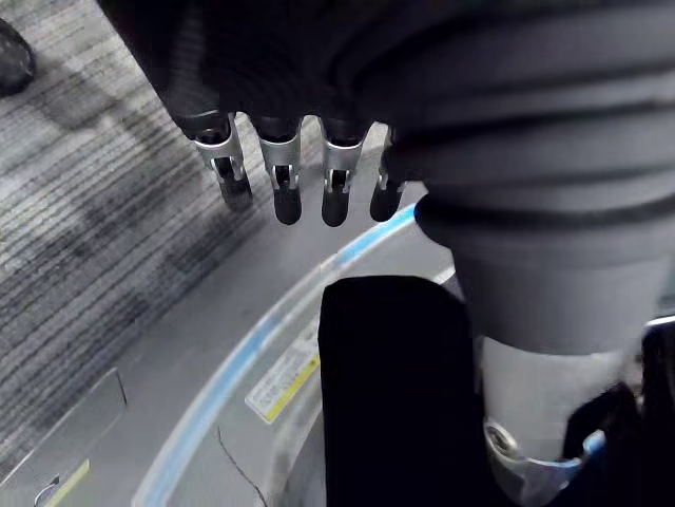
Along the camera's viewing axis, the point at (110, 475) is 0.152 metres out.
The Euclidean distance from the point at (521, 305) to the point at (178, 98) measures 0.105 metres.
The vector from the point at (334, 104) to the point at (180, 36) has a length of 0.039 metres.
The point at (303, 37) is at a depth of 0.072 metres.
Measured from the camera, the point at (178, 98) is 0.092 metres away.
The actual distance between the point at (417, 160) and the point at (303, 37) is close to 0.039 metres.
